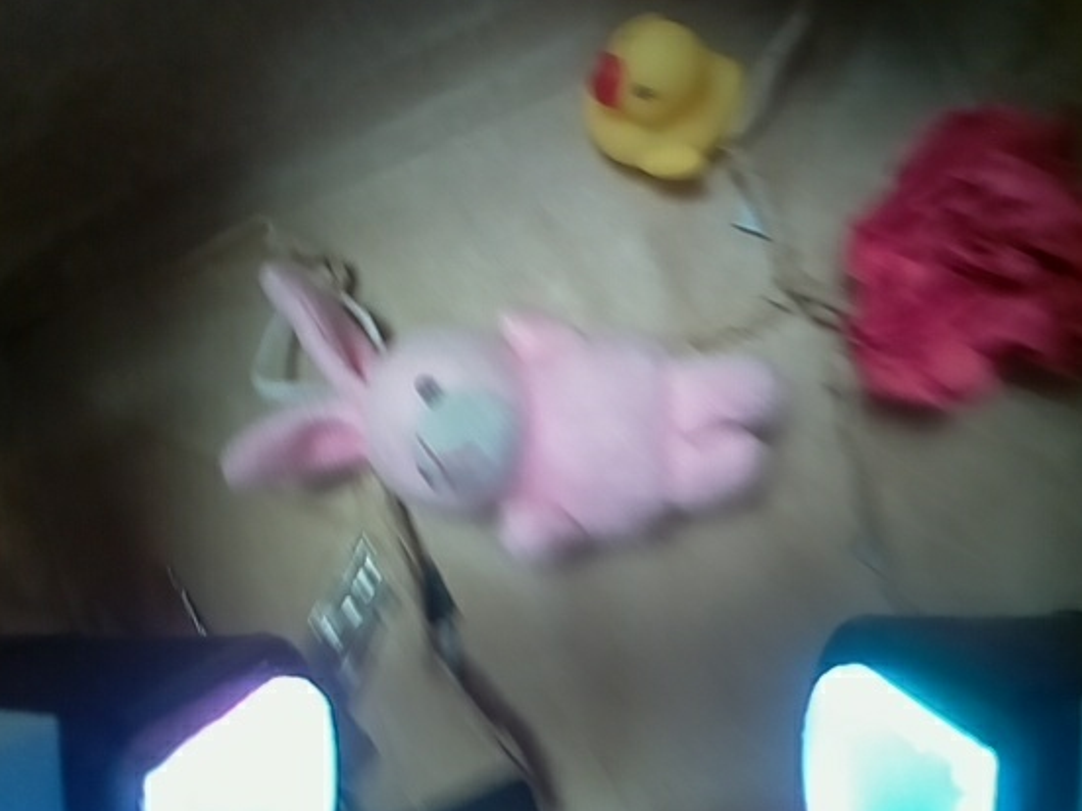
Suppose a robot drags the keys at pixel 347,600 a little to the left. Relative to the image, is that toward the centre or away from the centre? Away from the centre.
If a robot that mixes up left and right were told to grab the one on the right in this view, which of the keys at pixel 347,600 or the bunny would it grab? The keys.
